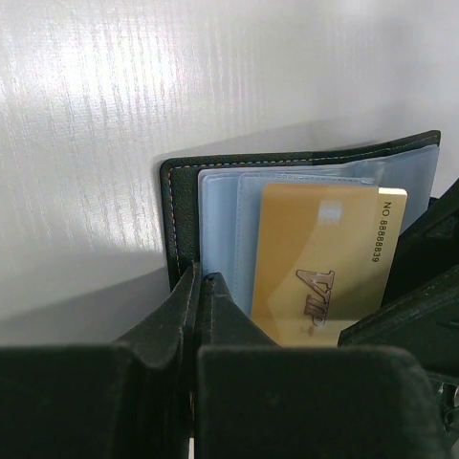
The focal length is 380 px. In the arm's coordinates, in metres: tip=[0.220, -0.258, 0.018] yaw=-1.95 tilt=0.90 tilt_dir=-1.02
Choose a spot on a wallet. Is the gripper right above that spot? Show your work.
Wallet: at (176, 210)
Going straight down, the gripper lands at: (197, 276)
Gap right in the image: about -0.011 m
Gap up in the image: about 0.029 m
Image right, in the arm's axes = (cos(yaw), sin(yaw)) = (cos(-1.95), sin(-1.95)) = (-0.370, -0.929)
Image up, in the arm's axes = (-sin(yaw), cos(yaw)) = (0.929, -0.370)
Move = gap right * image right + gap up * image up = -0.011 * (-0.370, -0.929) + 0.029 * (0.929, -0.370) = (0.031, -0.001) m
New position = tip + move = (0.220, -0.258) + (0.031, -0.001) = (0.251, -0.259) m
Distance to move = sqrt(0.031^2 + (-0.001)^2) = 0.031 m
Lined up (within 0.02 m)? 0.031 >= 0.02, so no
